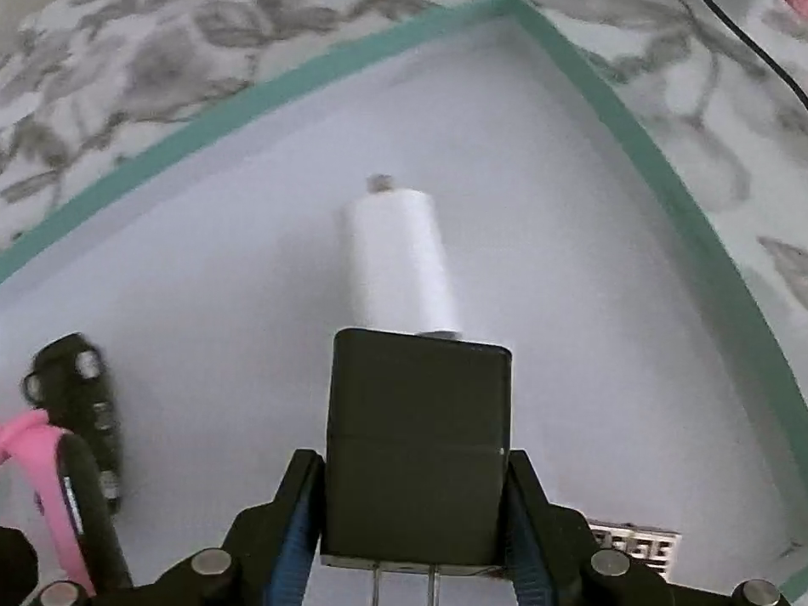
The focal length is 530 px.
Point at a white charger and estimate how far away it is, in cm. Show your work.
Position in the image: (403, 263)
Edge pixels: (349, 266), (446, 253)
Apparent size = √((446 − 349)² + (266 − 253)²) = 98 px
True size ≈ 2.6 cm
Depth = focal length × true size / apparent size = 530 × 2.6 / 98 = 14.1 cm
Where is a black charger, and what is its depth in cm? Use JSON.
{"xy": [420, 450], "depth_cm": 11.0}
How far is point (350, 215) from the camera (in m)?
0.14
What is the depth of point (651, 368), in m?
0.16
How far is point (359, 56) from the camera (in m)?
0.18
